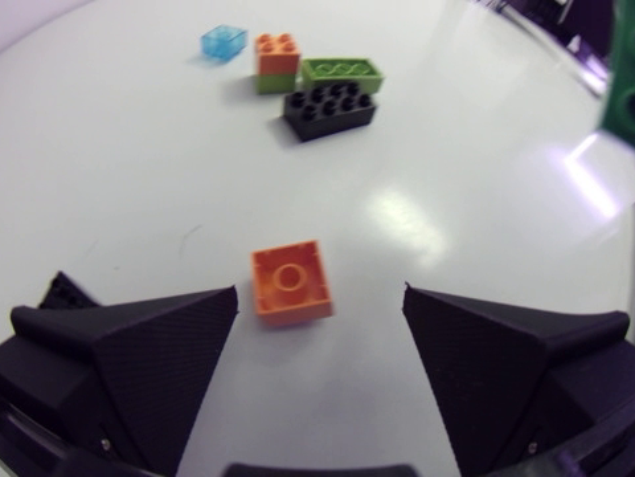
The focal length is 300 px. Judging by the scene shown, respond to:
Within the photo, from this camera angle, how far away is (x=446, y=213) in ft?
0.630

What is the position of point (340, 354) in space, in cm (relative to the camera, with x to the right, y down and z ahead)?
(1.1, 5.8, 14.2)

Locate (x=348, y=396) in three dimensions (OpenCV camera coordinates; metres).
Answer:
(0.015, 0.078, 0.133)

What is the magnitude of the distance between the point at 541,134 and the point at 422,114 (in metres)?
0.192

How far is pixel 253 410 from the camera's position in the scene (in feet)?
0.404

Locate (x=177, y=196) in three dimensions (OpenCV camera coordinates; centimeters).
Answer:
(-8.4, -2.4, 16.5)

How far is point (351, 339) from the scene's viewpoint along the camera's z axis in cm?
14.6

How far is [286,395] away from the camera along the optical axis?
0.129 m

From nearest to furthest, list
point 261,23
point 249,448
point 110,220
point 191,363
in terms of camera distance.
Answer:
point 191,363, point 249,448, point 110,220, point 261,23

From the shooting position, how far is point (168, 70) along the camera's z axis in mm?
216

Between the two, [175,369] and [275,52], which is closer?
[175,369]

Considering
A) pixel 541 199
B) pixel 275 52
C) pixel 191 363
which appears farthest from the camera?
pixel 541 199

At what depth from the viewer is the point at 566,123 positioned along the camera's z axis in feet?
1.074

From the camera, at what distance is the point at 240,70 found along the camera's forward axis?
0.228 meters

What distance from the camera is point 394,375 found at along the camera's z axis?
140 mm

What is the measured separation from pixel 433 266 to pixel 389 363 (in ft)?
0.211

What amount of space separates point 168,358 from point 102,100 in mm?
243

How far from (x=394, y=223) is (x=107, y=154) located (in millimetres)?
203

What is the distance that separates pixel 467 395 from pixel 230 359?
0.106m

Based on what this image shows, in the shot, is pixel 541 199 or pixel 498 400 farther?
pixel 541 199

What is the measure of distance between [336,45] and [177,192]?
233 millimetres

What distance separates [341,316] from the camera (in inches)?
5.94

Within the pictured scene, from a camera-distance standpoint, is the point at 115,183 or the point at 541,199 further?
the point at 541,199
